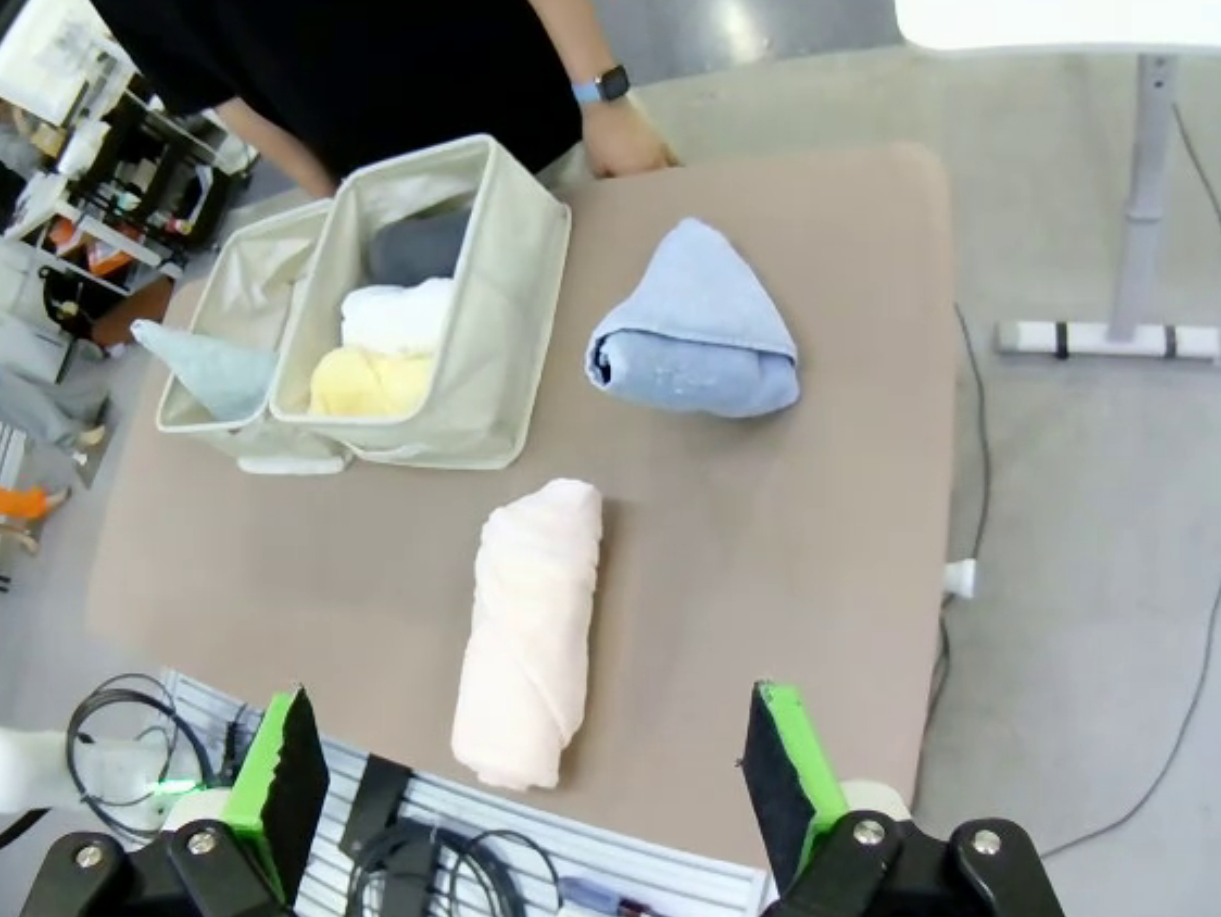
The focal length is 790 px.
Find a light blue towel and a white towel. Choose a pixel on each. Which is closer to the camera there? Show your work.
Light blue towel: pixel (696, 335), depth ≈ 51.3 cm
White towel: pixel (400, 316), depth ≈ 73.7 cm
Depths: 51.3 < 73.7
Closer to the camera: light blue towel
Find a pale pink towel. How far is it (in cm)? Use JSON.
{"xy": [531, 631], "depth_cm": 58.0}
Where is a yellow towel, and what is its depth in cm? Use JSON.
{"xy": [366, 381], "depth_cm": 74.8}
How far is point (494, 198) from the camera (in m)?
0.66
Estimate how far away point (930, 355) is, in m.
0.54
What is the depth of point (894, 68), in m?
1.64
